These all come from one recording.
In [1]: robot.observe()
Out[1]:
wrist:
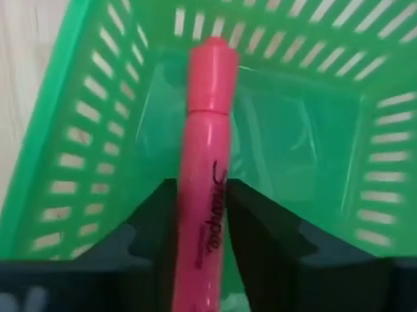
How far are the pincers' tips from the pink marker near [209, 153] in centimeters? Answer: About 2.1 cm.
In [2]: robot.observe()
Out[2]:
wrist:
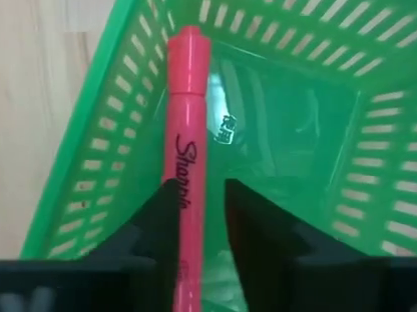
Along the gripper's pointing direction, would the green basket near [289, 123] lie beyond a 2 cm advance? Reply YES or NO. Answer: YES
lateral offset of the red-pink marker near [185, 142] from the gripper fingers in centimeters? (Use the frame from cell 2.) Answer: 0.5 cm left, approximately.
